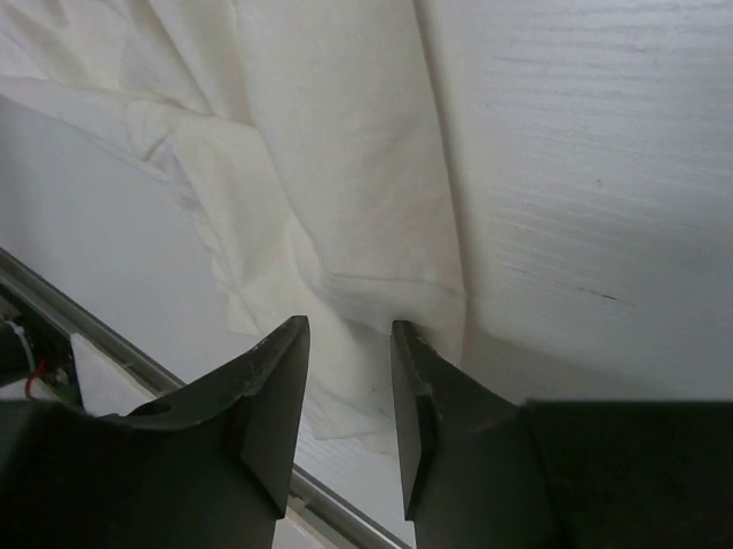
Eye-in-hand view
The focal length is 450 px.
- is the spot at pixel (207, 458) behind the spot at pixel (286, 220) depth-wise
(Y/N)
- N.
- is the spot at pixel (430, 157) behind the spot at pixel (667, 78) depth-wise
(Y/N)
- Y.
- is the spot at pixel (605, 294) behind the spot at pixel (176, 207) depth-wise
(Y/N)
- N.
